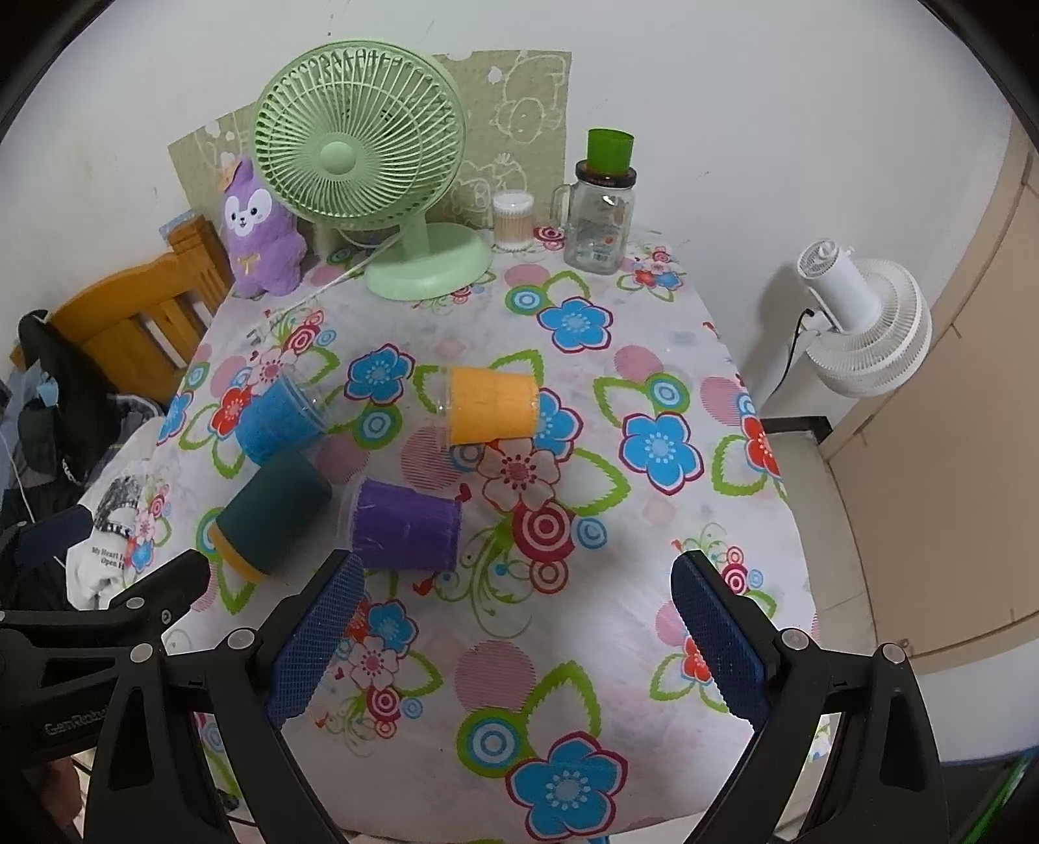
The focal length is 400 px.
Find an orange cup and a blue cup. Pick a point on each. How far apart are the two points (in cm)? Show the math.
Orange cup: pixel (494, 406), depth ≈ 30.7 cm
Blue cup: pixel (279, 421), depth ≈ 30.5 cm
Gap in the image plane ≈ 19.0 cm
Depth gap = 30.7 - 30.5 = 0.2 cm
Total distance = sqrt(gap in the image plane^2 + depth gap^2) = sqrt(19.0^2 + 0.2^2) = 19.0 cm
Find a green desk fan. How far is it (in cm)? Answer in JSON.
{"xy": [389, 187], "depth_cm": 29.9}
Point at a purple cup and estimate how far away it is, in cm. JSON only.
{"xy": [406, 526], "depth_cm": 25.2}
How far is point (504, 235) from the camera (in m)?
0.494
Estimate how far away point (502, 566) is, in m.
0.296
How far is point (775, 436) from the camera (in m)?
1.210
